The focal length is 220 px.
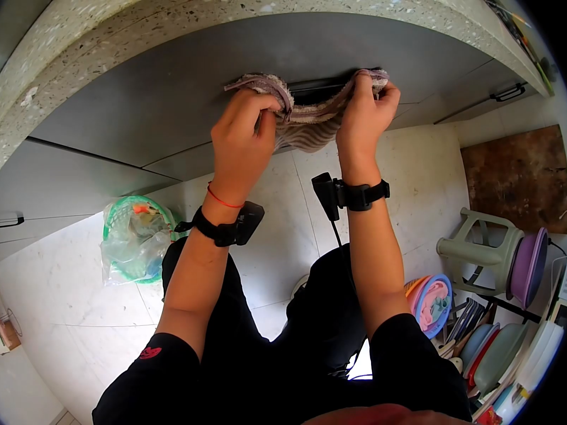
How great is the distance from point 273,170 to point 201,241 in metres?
0.577

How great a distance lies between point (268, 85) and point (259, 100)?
0.025m

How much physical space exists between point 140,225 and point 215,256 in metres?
0.469

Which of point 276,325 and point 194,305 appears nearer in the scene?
point 194,305

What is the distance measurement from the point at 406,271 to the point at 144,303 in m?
1.213

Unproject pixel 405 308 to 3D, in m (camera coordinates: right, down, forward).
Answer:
(0.192, 0.147, 0.273)

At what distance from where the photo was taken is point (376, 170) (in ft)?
0.900

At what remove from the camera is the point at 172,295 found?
0.293 m

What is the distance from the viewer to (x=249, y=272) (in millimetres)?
817

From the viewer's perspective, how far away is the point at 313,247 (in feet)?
2.795

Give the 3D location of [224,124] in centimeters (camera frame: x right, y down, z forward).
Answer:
(-5.9, -9.2, 20.6)

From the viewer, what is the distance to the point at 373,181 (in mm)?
273

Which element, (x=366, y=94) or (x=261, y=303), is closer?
(x=366, y=94)

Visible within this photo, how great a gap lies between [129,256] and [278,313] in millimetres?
616

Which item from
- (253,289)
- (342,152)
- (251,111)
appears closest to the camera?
(251,111)

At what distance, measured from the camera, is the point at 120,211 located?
21.59 inches

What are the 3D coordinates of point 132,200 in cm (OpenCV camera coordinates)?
(-43.4, -3.5, 51.8)

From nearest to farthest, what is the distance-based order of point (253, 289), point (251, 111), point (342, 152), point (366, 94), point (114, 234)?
point (251, 111), point (366, 94), point (342, 152), point (114, 234), point (253, 289)

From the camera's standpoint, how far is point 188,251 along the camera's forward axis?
0.953 feet

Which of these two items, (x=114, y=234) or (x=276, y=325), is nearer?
(x=114, y=234)

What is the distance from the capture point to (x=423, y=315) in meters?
0.732

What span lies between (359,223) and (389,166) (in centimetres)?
69.7

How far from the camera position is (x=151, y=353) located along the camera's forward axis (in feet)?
0.655
